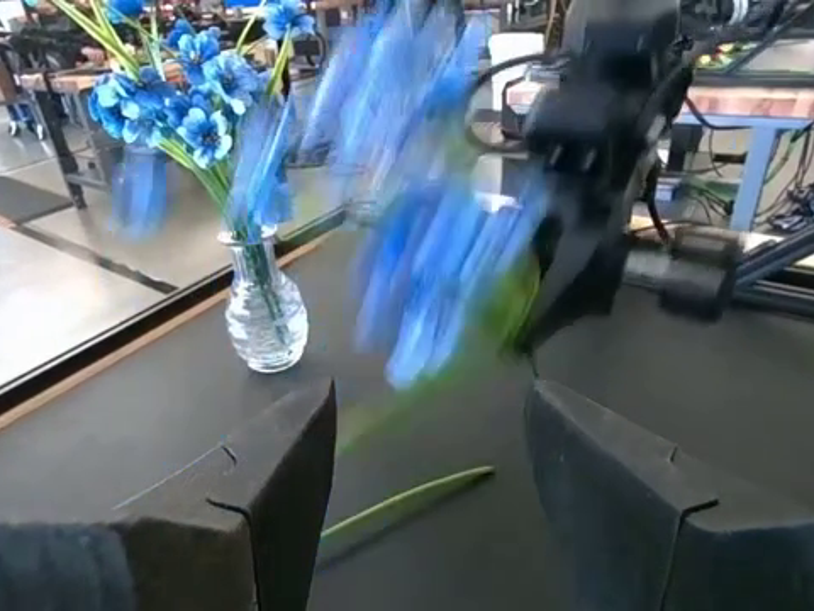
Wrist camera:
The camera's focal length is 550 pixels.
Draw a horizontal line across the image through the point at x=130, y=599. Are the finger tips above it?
Yes.

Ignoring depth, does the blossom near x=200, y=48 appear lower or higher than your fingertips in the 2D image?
In the 2D image, the blossom near x=200, y=48 appears higher than the fingertips.

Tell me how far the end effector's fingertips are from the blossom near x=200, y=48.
The fingertips are 33.8 centimetres from the blossom near x=200, y=48.

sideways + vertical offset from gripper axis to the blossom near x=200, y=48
The in-plane displacement from the gripper axis to the blossom near x=200, y=48 amounts to 13.3 centimetres to the left and 9.5 centimetres up.

